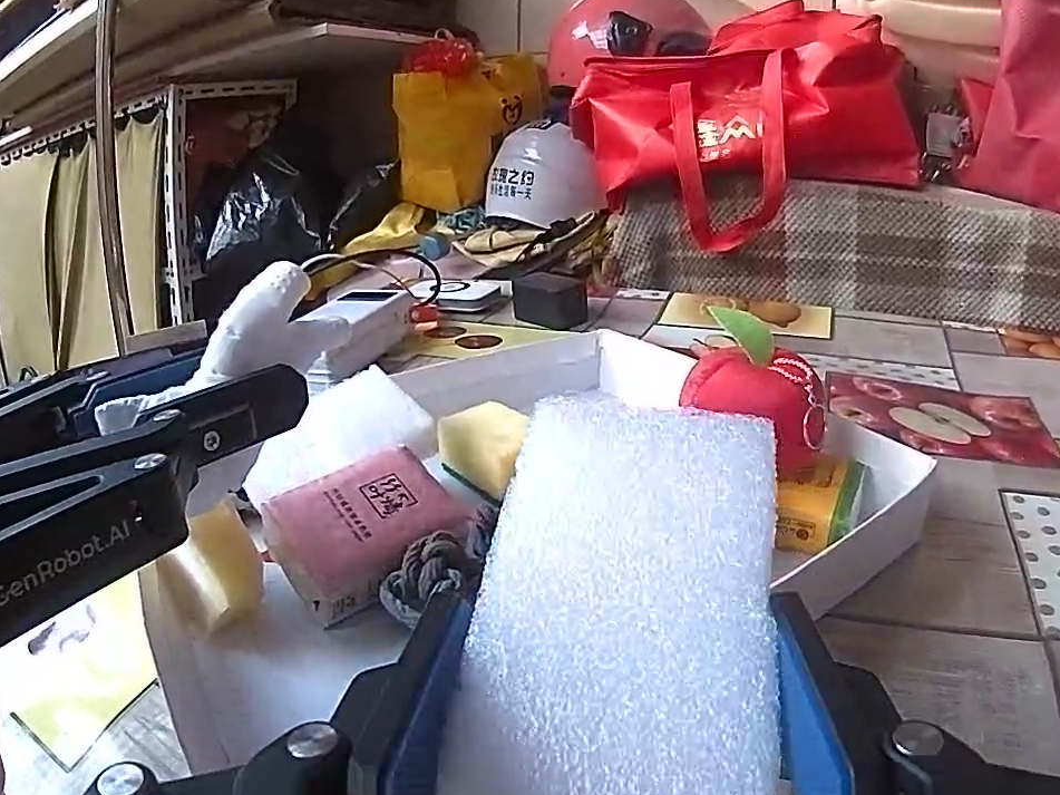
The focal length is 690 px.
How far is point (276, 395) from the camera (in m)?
0.170
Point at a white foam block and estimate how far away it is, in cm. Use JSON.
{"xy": [613, 714], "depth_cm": 9.9}
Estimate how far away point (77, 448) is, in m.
0.118
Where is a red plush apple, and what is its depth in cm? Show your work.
Pixel: (762, 381)
Edges: (707, 352), (824, 435)
Apparent size = sqrt((824 - 707)**2 + (435 - 352)**2) = 143 px
Real size ~ 6.1 cm
Distance from the camera = focal length * real size / apparent size = 690 * 6.1 / 143 = 29.4 cm
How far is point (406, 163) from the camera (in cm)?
97.6
